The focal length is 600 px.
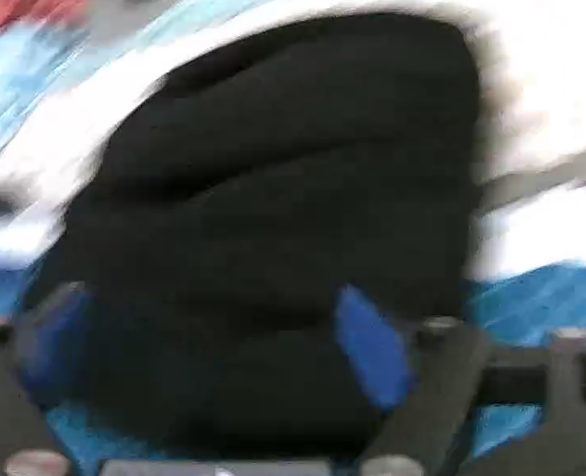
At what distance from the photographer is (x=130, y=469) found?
0.194ft

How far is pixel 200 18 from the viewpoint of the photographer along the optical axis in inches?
28.50

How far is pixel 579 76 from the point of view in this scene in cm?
31.5

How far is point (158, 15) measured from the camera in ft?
2.689

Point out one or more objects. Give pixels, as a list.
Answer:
- pants [292,191]

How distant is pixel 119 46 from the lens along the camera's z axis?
0.838 m

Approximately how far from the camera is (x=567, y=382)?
7.9 centimetres

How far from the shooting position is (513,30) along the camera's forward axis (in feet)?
1.238

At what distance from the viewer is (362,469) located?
0.061 metres
